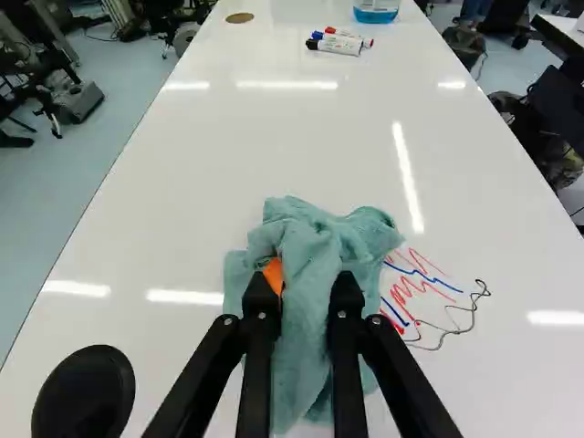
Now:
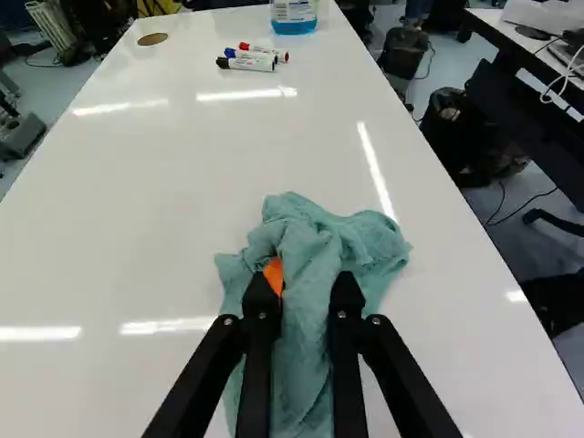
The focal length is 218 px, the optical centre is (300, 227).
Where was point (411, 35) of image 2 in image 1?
[466, 36]
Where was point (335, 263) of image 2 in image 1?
moved
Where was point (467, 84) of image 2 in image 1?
[530, 89]
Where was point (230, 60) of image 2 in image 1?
[319, 42]
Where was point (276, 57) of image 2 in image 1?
[363, 43]
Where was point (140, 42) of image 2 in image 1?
[228, 20]
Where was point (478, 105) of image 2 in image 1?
[541, 111]
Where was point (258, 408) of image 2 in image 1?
on the gripper
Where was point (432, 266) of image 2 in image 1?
[519, 232]
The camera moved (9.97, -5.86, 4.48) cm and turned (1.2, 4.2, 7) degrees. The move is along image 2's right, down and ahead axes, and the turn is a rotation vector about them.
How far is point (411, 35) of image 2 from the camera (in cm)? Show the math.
Match in image 1: (466, 36)
Lens distortion: too large to triangulate
Depth ~ 152.6 cm
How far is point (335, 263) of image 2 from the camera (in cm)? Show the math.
Match in image 1: it moved, so can't triangulate
Depth ~ 16.5 cm
